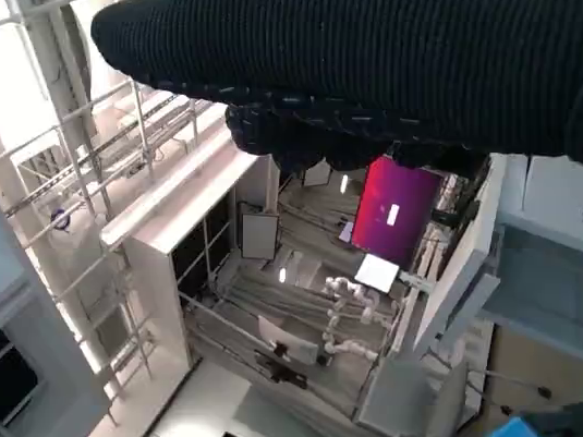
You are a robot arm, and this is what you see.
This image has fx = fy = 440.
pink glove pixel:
Pink glove not visible
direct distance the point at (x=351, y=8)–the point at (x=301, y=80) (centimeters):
1.2
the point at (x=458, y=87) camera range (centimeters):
5.9
